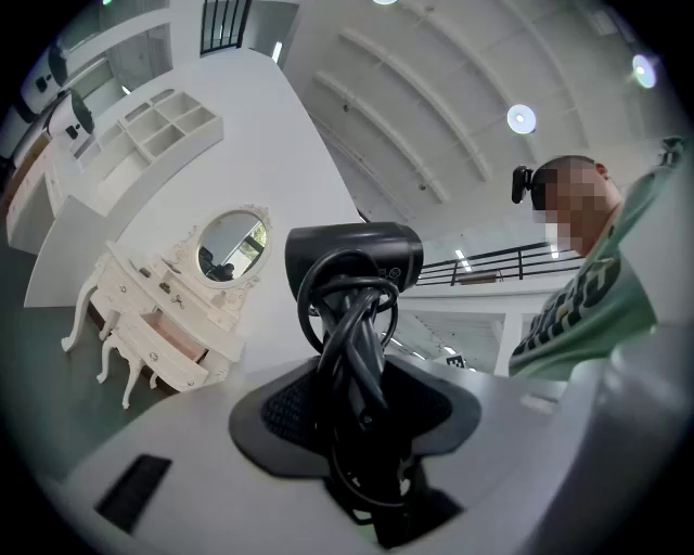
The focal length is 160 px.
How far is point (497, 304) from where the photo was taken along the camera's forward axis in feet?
6.206

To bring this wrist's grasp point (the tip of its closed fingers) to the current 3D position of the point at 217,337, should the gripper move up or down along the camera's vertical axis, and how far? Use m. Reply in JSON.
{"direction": "down", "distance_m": 0.278}

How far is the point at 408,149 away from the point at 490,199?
8.881 feet

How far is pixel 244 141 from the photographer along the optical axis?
3.659 ft

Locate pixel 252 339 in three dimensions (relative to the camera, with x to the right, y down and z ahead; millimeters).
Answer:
(-727, 467, 1065)

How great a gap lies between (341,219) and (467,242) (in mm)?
4755

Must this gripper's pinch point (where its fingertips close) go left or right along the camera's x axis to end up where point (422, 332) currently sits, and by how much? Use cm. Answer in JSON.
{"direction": "right", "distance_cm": 201.8}

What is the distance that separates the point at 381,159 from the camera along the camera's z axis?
4502 mm

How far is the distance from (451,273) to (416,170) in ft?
10.525

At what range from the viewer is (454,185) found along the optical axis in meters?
3.961

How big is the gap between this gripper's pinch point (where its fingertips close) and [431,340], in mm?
5196

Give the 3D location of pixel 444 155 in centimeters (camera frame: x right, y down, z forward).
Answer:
(261.3, -339.8, 358.8)

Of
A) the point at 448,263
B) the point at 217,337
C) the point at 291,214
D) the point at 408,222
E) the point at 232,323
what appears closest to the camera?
the point at 217,337

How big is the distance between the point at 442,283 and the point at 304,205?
10.456ft

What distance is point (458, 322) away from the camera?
126.35 inches

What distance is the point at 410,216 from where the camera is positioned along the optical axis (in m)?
5.366

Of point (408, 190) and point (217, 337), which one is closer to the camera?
point (217, 337)

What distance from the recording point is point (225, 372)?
24.53 inches

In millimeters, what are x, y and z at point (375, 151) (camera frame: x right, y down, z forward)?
(796, -3960, 4381)

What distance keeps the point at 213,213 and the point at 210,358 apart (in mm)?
1001

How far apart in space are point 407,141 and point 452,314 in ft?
15.793

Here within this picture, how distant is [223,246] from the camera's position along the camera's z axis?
1027 millimetres

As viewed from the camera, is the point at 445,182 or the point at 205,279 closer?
the point at 205,279

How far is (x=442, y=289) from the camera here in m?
2.883

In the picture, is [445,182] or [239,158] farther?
[445,182]

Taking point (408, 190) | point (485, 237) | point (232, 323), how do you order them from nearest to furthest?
1. point (232, 323)
2. point (485, 237)
3. point (408, 190)

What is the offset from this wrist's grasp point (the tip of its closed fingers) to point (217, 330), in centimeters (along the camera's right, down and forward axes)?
(-80.8, 26.7, 69.3)
